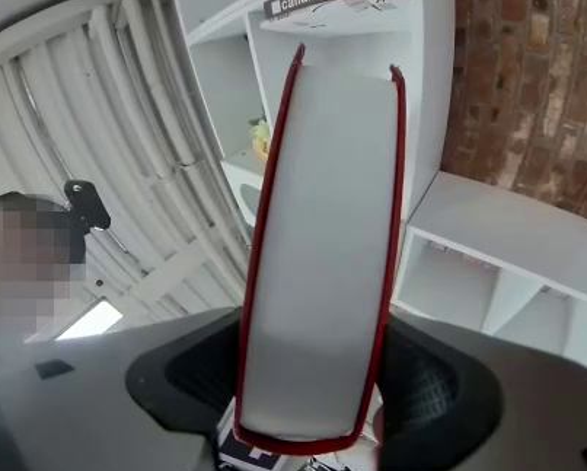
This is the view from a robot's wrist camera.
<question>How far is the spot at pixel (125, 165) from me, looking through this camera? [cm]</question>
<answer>126.1cm</answer>
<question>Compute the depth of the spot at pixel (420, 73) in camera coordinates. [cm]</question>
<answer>19.1cm</answer>
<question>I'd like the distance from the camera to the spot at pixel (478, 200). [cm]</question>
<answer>35.8cm</answer>
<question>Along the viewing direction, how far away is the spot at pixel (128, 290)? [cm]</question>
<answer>158.8cm</answer>
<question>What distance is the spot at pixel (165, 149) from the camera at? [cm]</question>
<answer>111.6cm</answer>
